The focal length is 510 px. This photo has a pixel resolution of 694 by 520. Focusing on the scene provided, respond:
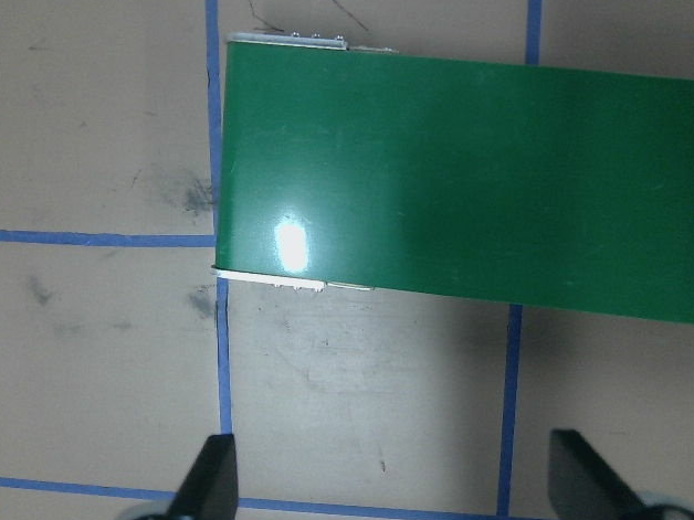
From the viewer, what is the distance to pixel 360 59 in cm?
33.2

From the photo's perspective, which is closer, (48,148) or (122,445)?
(48,148)

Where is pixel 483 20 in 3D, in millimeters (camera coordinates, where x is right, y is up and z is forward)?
(103, 180, 382)

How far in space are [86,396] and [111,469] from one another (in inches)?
2.91

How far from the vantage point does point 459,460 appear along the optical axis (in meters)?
0.441

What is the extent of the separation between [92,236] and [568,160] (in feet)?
1.263

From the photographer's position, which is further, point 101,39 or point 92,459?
point 92,459

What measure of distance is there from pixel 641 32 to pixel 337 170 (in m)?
0.249

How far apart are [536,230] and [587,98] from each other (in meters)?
0.089

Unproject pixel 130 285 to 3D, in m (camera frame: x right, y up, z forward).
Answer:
(-0.189, -0.022, 0.448)

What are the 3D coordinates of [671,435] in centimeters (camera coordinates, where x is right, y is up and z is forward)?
(26.6, -14.4, 41.7)

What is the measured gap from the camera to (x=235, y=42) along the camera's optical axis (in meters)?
0.338

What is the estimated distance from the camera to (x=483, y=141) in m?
0.334

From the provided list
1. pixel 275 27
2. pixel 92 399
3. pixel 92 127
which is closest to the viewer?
pixel 275 27

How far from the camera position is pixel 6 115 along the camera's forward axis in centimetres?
43.6

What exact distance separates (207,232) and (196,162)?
5.8 cm

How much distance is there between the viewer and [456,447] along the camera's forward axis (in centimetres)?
44.0

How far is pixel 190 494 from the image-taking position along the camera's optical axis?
115mm

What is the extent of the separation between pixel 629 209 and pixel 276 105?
0.242 m

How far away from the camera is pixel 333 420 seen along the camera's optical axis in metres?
0.448

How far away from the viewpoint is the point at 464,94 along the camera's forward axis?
330 mm

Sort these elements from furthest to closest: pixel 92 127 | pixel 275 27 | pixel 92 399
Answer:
pixel 92 399 > pixel 92 127 > pixel 275 27

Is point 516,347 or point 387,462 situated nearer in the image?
point 516,347
